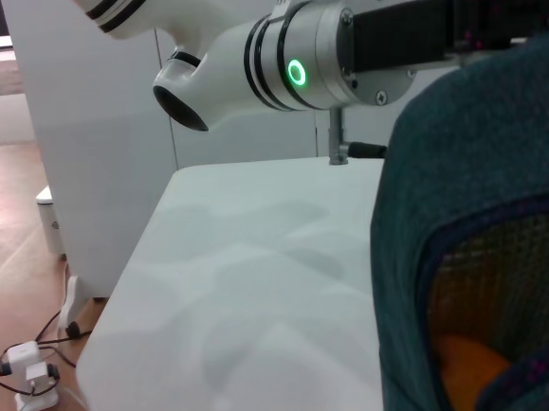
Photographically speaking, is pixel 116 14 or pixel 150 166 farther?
pixel 150 166

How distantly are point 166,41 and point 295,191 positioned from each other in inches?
39.80

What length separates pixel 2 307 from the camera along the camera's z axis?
6.203 feet

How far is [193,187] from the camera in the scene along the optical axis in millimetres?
605

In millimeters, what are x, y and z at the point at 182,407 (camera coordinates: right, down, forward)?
(-50, 111, 315)

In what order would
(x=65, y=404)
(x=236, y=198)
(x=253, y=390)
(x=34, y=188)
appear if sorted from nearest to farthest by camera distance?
(x=253, y=390) → (x=236, y=198) → (x=65, y=404) → (x=34, y=188)

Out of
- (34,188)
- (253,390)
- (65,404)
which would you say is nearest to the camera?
(253,390)

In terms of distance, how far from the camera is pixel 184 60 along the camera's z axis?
1.325 ft

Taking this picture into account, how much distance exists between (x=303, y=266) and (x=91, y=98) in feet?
4.14

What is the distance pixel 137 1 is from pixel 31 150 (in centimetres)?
331.3

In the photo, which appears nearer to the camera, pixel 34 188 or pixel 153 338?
pixel 153 338

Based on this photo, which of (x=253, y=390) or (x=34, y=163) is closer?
(x=253, y=390)

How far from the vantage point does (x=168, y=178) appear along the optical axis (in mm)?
1616

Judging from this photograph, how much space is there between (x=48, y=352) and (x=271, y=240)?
1407mm

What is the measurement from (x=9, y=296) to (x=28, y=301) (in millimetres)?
85

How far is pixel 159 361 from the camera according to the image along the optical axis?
0.35m

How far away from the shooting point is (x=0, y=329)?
177.9 centimetres

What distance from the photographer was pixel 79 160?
1625 millimetres

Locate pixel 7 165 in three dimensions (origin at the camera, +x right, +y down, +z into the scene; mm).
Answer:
(-1461, -220, 3171)

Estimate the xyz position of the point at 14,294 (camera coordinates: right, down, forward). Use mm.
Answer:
(-876, 303, 1953)

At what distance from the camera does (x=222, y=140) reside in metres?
1.53

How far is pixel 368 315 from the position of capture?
1.223 ft

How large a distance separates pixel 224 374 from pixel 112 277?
153.0 centimetres
